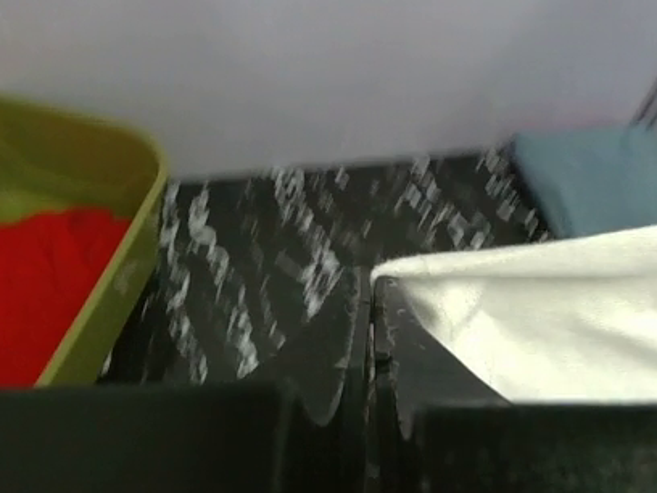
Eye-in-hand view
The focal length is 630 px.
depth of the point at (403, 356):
3.7 in.
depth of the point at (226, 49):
29.3 in.
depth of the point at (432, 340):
3.9 in.
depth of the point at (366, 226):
34.4 in.
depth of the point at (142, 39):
27.7 in.
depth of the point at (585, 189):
34.7 in.
